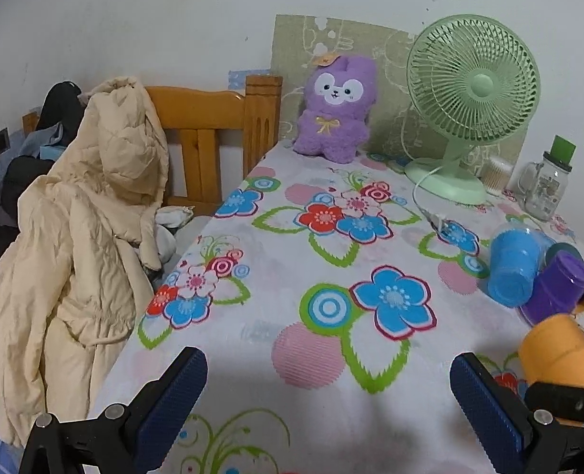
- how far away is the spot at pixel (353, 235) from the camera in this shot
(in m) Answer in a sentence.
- In this image, the depth of the spot at pixel (353, 235) is roughly 0.341 metres.
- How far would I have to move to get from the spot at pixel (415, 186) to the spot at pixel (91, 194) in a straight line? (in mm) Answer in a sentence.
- Measured point to point, the spot at pixel (415, 186) and the spot at pixel (91, 194) are 602 millimetres apart.
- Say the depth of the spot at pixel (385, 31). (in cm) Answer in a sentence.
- The estimated depth of the spot at pixel (385, 31) from the camera is 46.2 centimetres.
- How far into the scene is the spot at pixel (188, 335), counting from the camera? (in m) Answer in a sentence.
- The spot at pixel (188, 335) has a depth from the camera of 0.215 metres.
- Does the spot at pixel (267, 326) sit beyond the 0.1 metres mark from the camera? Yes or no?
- Yes.
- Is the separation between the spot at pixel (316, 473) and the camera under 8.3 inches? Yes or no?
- Yes.
